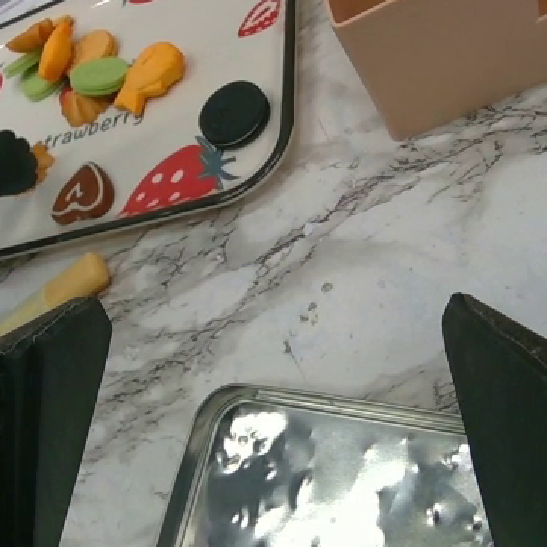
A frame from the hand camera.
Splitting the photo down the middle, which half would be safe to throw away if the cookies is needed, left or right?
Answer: right
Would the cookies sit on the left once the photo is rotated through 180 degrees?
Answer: no
